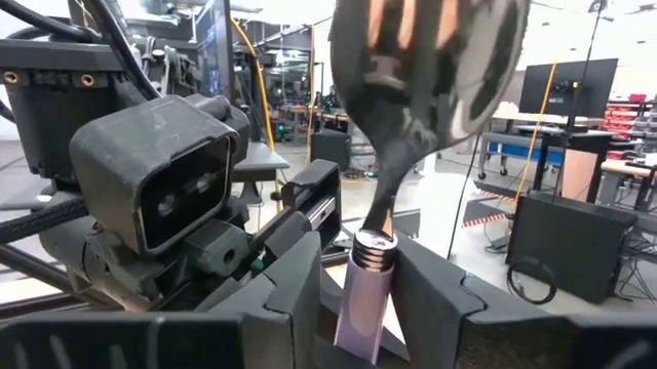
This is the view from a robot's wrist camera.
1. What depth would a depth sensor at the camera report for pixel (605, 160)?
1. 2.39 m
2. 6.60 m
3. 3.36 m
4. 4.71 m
1
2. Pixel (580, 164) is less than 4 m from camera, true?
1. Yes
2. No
1
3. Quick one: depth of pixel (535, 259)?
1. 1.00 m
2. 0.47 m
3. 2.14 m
3
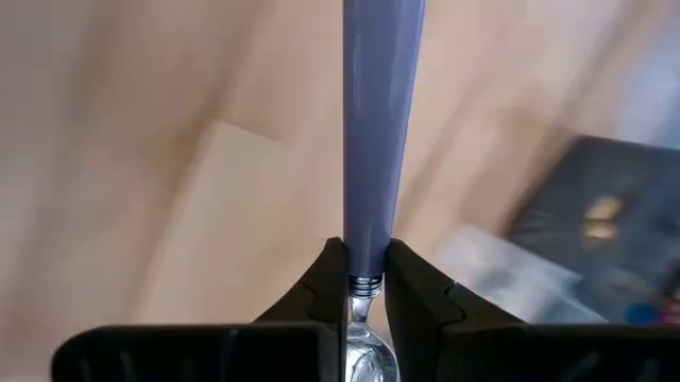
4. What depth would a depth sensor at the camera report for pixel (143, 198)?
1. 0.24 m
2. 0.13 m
2
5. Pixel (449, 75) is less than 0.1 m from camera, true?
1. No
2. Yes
1
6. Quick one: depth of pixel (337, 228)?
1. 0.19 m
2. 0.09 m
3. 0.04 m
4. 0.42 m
1
